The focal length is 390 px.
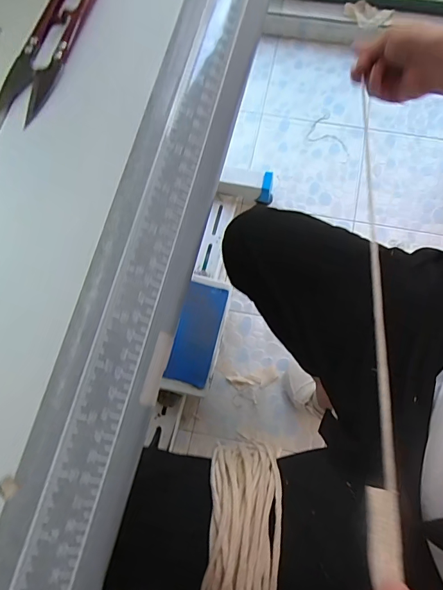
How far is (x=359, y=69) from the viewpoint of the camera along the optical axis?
502 millimetres

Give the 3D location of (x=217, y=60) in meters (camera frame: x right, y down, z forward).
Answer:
(-0.002, -0.146, 0.255)

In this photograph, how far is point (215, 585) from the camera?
28.1 centimetres

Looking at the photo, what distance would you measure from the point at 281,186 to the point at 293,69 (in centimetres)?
41.6

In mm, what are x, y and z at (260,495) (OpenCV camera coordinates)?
(32, 167, 313)

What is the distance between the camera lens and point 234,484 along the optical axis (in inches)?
12.86

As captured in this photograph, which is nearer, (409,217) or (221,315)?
(221,315)

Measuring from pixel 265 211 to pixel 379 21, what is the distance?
1.005 metres

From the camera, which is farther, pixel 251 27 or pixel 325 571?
pixel 251 27

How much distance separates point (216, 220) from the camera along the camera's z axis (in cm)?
101.8

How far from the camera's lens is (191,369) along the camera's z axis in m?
0.856

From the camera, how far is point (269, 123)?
45.24 inches

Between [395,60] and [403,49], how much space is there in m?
0.016

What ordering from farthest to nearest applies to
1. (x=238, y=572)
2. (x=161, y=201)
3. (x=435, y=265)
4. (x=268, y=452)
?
(x=435, y=265) → (x=268, y=452) → (x=238, y=572) → (x=161, y=201)

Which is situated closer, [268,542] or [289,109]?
[268,542]

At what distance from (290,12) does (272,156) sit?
1.500 ft

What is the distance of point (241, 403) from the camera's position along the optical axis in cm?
86.6

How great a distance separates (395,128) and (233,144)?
0.456m

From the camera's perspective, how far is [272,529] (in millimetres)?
300

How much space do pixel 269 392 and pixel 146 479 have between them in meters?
0.563

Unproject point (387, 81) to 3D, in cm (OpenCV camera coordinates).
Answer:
(20.4, -26.0, 48.5)

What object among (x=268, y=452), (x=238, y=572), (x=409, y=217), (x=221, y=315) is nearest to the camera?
(x=238, y=572)

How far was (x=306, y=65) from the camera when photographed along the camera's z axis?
121.6 centimetres
